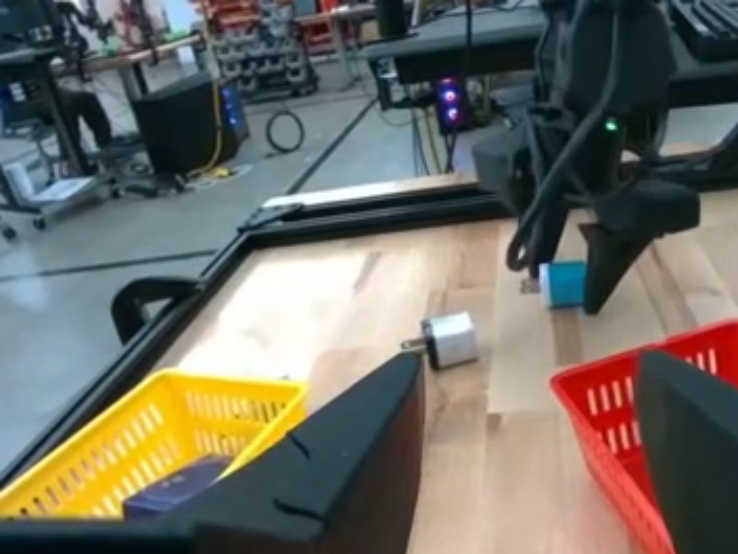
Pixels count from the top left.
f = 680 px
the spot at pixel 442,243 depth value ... 660 millimetres
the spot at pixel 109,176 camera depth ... 4331 millimetres
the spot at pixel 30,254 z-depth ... 3866 millimetres
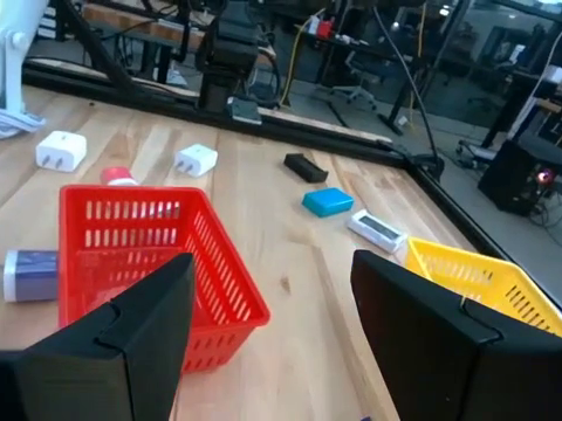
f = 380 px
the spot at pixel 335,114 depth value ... 3880 millimetres
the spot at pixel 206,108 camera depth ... 630 millimetres
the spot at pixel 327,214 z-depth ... 474 millimetres
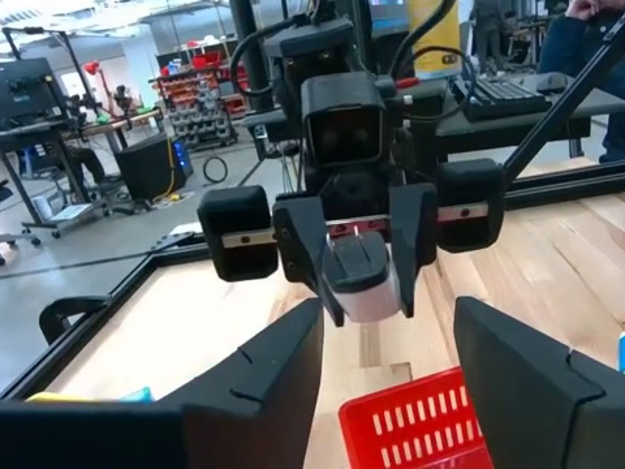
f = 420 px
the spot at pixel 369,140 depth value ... 247 millimetres
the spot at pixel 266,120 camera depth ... 964 millimetres
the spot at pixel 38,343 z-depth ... 2345 millimetres
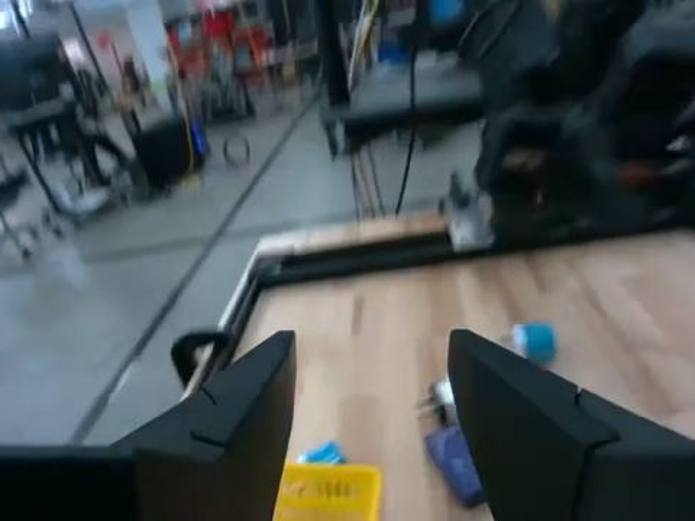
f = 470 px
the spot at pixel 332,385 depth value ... 478 millimetres
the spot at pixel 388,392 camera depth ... 452 millimetres
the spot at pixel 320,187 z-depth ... 3510 millimetres
